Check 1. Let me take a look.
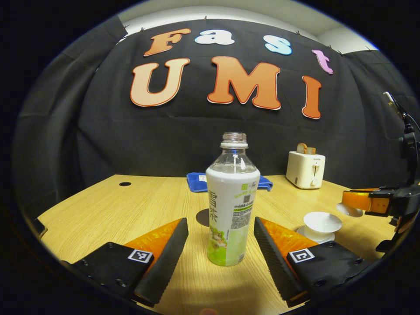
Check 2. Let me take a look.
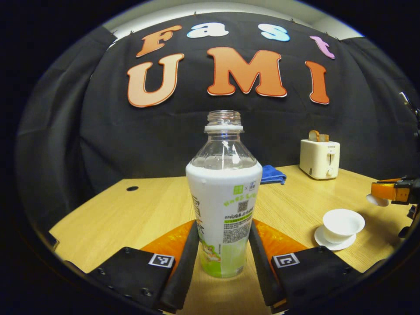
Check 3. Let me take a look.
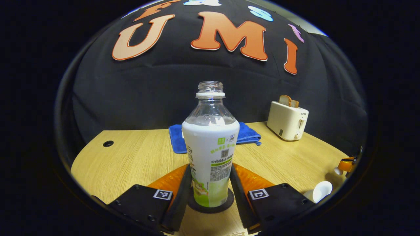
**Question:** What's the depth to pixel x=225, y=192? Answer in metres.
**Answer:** 0.115 m.

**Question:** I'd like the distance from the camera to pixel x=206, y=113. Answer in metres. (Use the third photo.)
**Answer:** Looks like 0.090 m.

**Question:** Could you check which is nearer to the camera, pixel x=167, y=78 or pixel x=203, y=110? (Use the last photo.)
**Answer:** It looks like pixel x=203, y=110 is nearer.

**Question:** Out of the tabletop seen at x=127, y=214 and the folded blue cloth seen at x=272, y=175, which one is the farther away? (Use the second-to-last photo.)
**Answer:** the folded blue cloth

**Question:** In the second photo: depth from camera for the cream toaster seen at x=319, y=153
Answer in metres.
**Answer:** 0.389 m.

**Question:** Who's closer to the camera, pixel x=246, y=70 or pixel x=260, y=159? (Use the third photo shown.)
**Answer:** Pixel x=260, y=159 is nearer.

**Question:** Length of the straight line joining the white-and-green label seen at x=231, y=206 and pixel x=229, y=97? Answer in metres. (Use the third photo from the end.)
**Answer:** Looks like 0.585 m.

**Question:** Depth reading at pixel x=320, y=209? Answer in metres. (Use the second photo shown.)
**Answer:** Roughly 0.238 m from the viewpoint.

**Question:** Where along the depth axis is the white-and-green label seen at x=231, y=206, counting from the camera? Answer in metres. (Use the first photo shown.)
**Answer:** The white-and-green label seen at x=231, y=206 sits about 0.123 m away.

